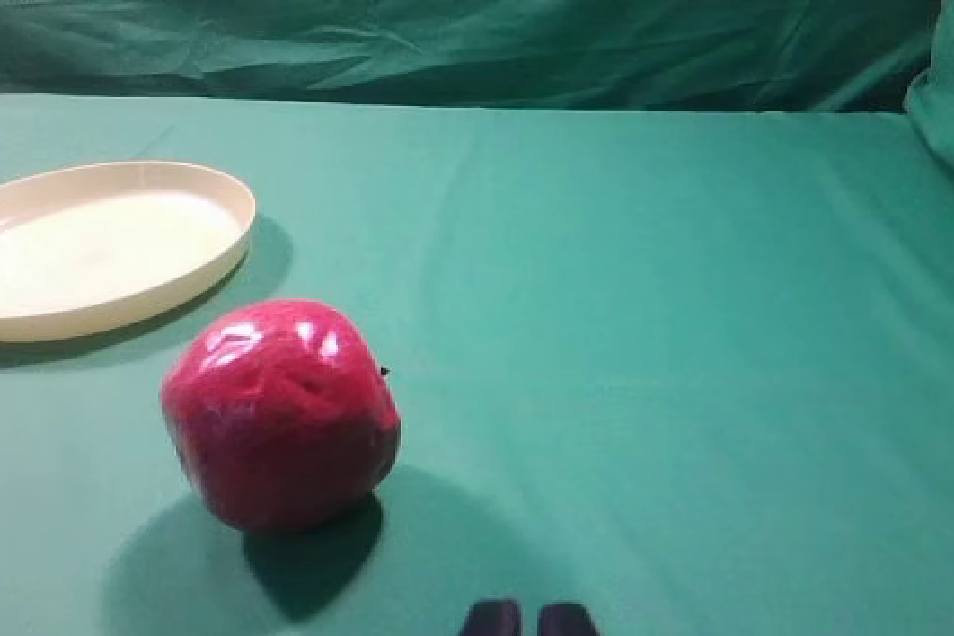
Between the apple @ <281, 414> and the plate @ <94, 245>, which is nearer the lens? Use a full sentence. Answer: Between the plate @ <94, 245> and the apple @ <281, 414>, the one more in the foreground is the apple.
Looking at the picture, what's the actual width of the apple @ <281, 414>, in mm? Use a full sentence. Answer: Edge to edge, the apple @ <281, 414> spans 71 mm.
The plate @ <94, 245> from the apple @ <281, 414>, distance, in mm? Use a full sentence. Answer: A straight line from the plate @ <94, 245> to the apple @ <281, 414> would be 302 mm long.
